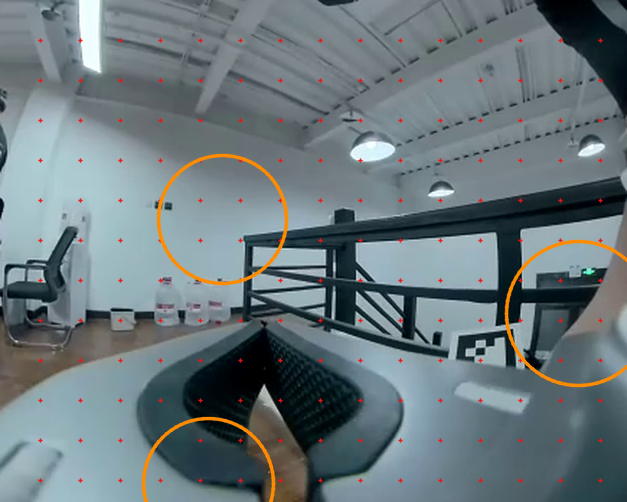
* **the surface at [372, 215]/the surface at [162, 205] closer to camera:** surface at [162, 205]
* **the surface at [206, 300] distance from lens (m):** 2.21
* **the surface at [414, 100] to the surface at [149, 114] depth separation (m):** 0.84
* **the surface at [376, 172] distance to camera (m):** 4.86
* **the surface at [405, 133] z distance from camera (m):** 3.59
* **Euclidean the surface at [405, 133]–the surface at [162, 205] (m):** 4.08
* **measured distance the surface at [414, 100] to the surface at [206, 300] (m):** 3.77
